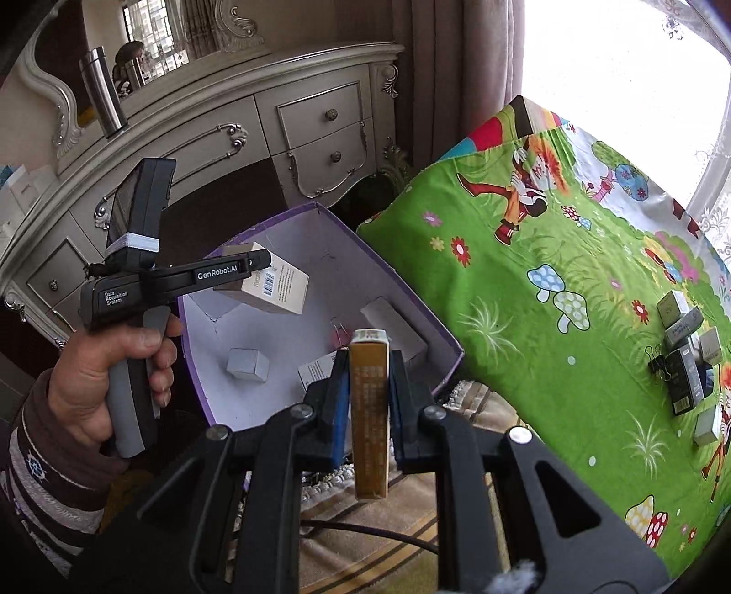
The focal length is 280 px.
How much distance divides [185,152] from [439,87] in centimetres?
57.9

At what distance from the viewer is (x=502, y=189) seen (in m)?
0.371

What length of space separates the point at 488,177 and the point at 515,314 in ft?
0.701

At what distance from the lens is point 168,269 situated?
0.467 feet

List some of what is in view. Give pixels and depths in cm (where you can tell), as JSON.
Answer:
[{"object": "tall yellow box", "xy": [369, 411], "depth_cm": 9.8}, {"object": "binder clip", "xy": [657, 359]}, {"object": "green bedsheet", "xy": [526, 256], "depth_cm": 31.6}]

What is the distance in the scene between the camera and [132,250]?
12.7 cm

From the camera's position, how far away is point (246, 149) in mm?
491

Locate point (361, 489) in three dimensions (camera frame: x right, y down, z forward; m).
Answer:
(-0.004, 0.086, 0.094)

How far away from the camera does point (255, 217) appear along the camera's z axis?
0.619 m

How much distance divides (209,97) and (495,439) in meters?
0.569

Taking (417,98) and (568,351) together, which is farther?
(417,98)

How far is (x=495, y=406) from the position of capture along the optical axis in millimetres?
204

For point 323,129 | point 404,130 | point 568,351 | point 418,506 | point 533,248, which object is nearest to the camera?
point 418,506

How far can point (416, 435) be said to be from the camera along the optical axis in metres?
0.070

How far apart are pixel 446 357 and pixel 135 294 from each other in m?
0.277

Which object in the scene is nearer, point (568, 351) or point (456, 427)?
point (456, 427)

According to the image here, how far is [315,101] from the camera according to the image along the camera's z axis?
0.492 meters

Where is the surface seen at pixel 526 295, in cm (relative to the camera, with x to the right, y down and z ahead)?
(17.4, 1.4, 28.0)
